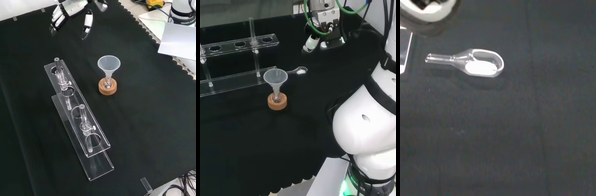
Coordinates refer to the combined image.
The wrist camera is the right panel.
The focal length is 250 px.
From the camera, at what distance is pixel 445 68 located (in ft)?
1.24

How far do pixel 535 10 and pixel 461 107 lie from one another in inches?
9.55

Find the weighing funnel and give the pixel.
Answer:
(475, 66)

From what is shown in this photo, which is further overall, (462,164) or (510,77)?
(510,77)

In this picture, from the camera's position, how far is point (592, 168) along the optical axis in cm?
31.5

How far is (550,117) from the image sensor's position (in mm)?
347

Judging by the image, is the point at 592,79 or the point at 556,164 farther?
the point at 592,79

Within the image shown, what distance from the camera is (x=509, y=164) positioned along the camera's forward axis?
308 mm

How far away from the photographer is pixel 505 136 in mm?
327

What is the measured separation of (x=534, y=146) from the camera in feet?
1.06

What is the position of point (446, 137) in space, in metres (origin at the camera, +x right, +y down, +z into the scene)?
(-0.066, 0.050, 0.320)

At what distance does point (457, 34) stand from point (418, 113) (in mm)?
155

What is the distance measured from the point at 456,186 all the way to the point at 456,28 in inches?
10.18

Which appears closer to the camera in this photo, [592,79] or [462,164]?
[462,164]

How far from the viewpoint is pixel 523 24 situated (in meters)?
0.44

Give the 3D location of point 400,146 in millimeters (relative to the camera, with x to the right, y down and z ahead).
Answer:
(-120, 60, 309)

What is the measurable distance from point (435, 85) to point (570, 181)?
0.22 meters

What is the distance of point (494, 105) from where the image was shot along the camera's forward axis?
35.0 centimetres
